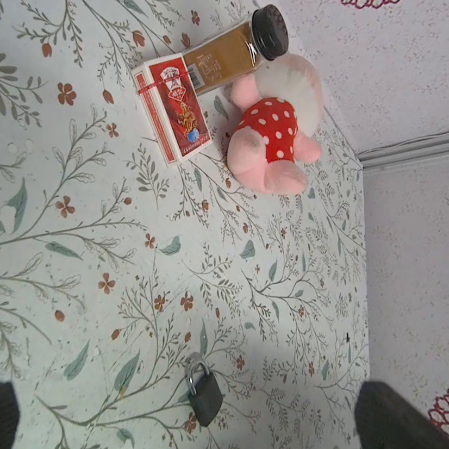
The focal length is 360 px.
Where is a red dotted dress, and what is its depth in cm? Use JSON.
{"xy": [270, 118], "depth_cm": 40.1}
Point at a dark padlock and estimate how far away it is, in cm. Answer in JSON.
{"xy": [205, 394], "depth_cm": 32.2}
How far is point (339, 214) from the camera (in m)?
0.693
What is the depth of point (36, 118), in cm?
25.1
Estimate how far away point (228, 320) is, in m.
0.380
